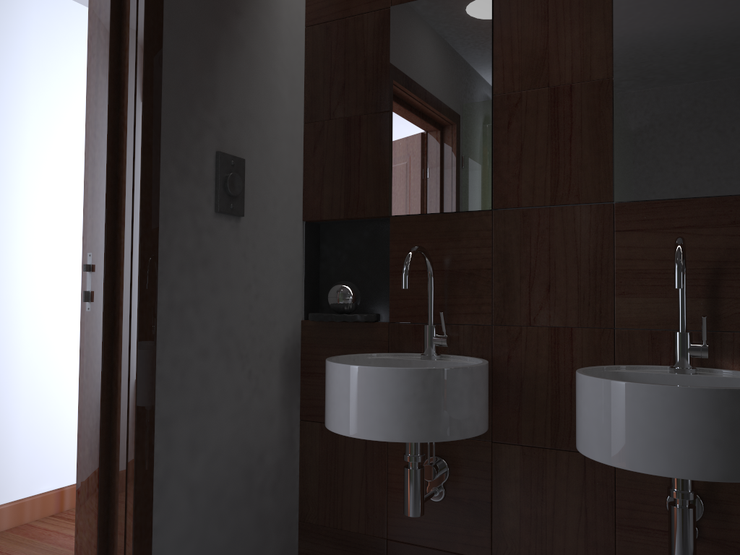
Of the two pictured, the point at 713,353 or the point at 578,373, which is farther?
the point at 713,353

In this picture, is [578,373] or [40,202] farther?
[40,202]

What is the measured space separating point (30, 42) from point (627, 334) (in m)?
2.85

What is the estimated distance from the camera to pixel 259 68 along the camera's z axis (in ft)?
6.15

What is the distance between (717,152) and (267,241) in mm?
1203

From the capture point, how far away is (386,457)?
1893mm

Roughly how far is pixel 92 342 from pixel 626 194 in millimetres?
1338

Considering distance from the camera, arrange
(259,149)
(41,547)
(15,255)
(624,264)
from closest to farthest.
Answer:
(624,264)
(259,149)
(41,547)
(15,255)

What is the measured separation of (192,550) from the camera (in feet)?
5.30

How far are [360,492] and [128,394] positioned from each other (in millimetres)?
794

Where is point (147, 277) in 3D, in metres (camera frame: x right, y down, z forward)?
(-0.52, 0.00, 1.49)

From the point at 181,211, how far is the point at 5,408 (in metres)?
1.83

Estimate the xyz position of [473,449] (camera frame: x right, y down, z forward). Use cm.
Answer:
(29, 47, 177)

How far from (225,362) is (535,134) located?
1035 mm

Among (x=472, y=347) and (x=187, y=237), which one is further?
(x=472, y=347)

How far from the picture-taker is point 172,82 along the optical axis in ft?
5.15

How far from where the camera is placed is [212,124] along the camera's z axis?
5.56 feet

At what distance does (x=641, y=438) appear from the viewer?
1197 mm

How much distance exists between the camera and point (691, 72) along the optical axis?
1.54m

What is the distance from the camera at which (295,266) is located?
2.03 meters

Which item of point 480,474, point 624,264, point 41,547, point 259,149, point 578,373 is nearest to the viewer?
point 578,373

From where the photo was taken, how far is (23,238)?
114 inches

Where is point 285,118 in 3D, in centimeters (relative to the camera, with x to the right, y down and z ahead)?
(-26, -49, 199)
